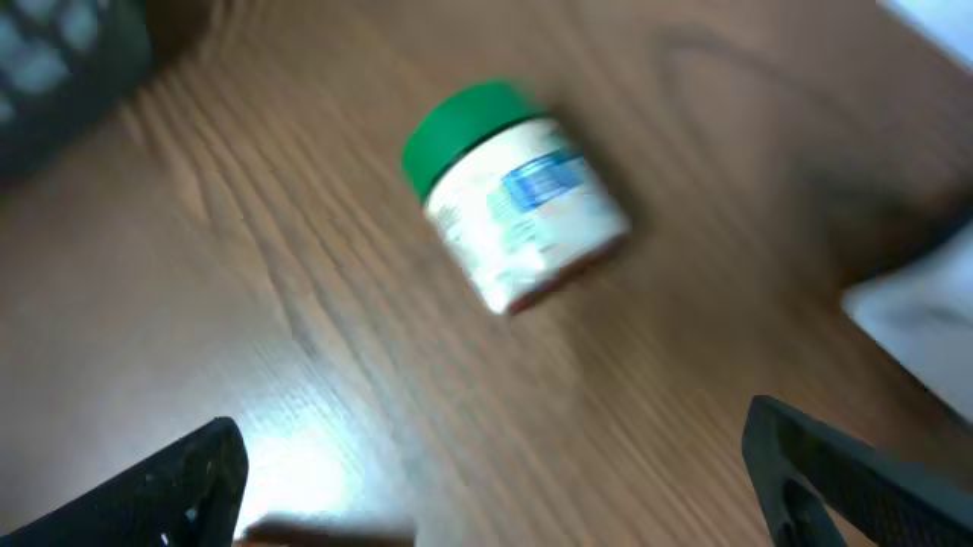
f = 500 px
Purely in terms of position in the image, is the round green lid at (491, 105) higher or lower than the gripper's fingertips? Higher.
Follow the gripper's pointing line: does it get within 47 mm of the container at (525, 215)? Yes.
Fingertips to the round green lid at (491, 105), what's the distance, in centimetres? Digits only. 14.6
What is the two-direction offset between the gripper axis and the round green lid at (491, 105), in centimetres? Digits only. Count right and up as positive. (0.3, 4.9)
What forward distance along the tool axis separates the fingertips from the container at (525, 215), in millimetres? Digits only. 110
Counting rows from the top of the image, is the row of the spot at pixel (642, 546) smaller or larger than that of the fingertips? Larger.
